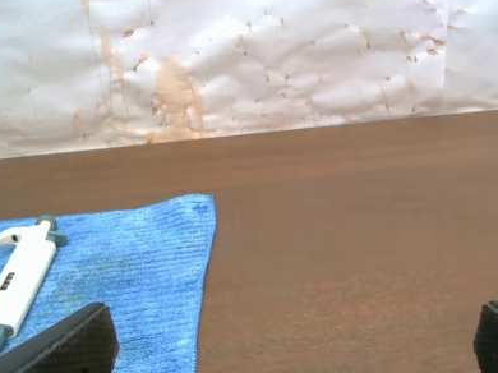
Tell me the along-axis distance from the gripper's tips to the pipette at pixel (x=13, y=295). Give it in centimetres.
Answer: around 16.4 cm
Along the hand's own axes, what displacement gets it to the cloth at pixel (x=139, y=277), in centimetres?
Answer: left by 13.9 cm, down by 16.5 cm and forward by 20.1 cm
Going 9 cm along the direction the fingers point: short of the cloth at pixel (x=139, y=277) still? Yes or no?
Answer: yes
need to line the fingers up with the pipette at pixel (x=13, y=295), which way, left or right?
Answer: left
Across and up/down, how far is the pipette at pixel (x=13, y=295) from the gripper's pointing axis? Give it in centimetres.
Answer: left by 22.6 cm and down by 15.7 cm
